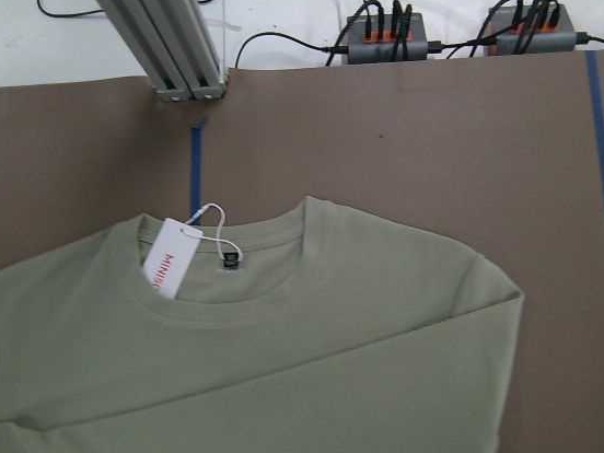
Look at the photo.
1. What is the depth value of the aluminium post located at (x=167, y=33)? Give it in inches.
16.1 inches
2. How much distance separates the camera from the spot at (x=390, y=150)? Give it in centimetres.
50.1 centimetres
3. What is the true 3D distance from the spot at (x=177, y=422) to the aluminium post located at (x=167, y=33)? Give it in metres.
0.334 metres
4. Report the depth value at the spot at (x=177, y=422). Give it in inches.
17.9 inches
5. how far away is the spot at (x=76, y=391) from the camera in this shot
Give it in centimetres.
46.6 centimetres
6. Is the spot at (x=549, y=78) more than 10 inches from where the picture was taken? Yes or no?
Yes
